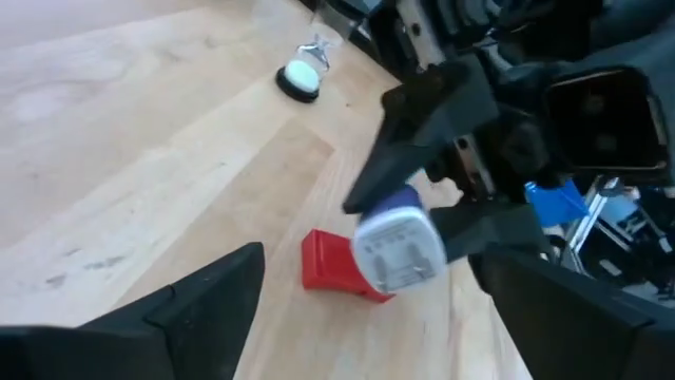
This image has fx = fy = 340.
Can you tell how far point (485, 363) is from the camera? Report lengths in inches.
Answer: 9.7
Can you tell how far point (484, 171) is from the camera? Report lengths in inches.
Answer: 6.8
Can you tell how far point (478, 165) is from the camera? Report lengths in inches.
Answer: 6.8
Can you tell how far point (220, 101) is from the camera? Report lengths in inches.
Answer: 10.4
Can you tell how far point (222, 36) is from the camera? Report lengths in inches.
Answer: 12.8
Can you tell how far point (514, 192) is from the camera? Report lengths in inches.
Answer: 6.8
